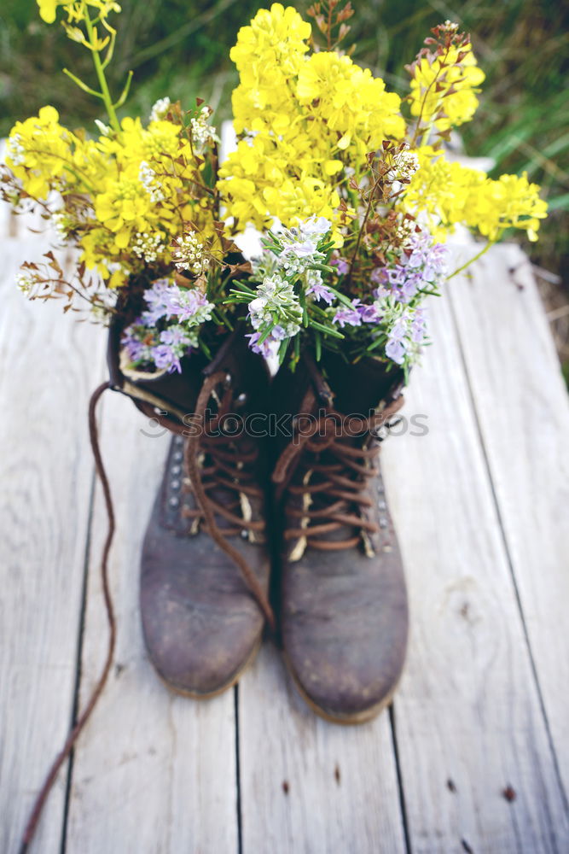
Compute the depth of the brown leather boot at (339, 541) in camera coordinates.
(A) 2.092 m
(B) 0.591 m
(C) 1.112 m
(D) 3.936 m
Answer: B
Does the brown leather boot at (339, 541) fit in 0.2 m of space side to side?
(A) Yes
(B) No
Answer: A
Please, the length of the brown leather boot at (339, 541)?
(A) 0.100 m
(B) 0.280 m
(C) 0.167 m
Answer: B
